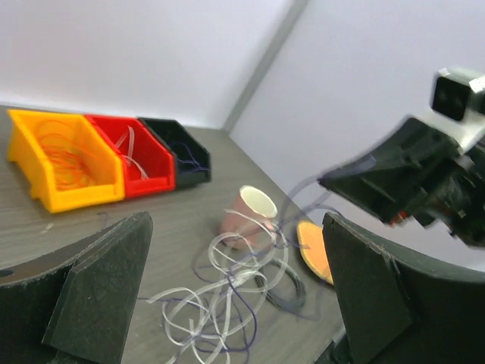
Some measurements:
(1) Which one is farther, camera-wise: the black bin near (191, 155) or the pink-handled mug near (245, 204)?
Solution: black bin
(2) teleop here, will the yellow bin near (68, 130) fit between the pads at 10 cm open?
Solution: no
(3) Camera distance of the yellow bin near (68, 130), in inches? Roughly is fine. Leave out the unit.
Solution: 21
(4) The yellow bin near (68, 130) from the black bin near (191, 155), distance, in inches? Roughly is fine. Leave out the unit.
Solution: 11
